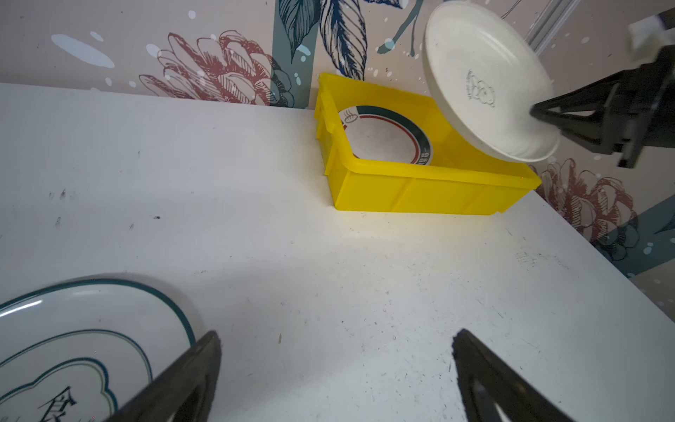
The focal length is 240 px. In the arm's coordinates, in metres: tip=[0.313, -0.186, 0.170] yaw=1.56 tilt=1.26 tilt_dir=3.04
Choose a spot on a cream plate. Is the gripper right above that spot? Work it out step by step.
Cream plate: at (486, 75)
Spot straight below the gripper: (282, 406)
Offset right in the image: about 0.185 m
Offset up in the image: about 0.287 m
Image right, in the arm's axes = (cos(yaw), sin(yaw)) = (cos(1.56), sin(1.56)) = (0.011, 1.000)
Image up, in the arm's axes = (-sin(yaw), cos(yaw)) = (-1.000, 0.011)
Move = offset right * image right + offset up * image up = 0.185 * (0.011, 1.000) + 0.287 * (-1.000, 0.011) = (-0.285, 0.188) m
Goal = tip + move = (0.313, -0.186) + (-0.285, 0.188) = (0.028, 0.002) m
Distance to move = sqrt((-0.285)^2 + 0.188^2) = 0.341 m
Lined up (within 0.02 m)? 0.341 >= 0.02, so no
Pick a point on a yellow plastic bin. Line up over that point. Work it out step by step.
Yellow plastic bin: at (467, 182)
Spot straight below the gripper: (282, 406)
Offset right in the image: about 0.231 m
Offset up in the image: about 0.248 m
Image right, in the arm's axes = (cos(yaw), sin(yaw)) = (cos(1.56), sin(1.56)) = (0.011, 1.000)
Image up, in the arm's axes = (-sin(yaw), cos(yaw)) = (-1.000, 0.011)
Move = offset right * image right + offset up * image up = 0.231 * (0.011, 1.000) + 0.248 * (-1.000, 0.011) = (-0.245, 0.234) m
Goal = tip + move = (0.313, -0.186) + (-0.245, 0.234) = (0.068, 0.048) m
Distance to move = sqrt((-0.245)^2 + 0.234^2) = 0.339 m
Already lined up (within 0.02 m)? 0.339 >= 0.02, so no
